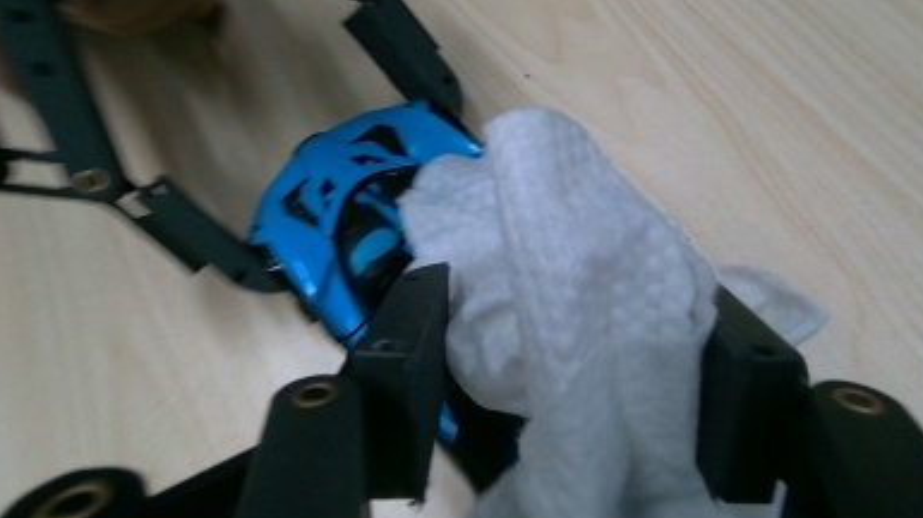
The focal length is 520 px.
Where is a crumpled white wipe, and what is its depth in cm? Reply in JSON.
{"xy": [569, 293], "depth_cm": 8.0}
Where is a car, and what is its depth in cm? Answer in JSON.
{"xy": [334, 219], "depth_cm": 13.3}
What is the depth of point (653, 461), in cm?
8.4
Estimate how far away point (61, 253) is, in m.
0.169
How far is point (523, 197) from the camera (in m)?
0.089
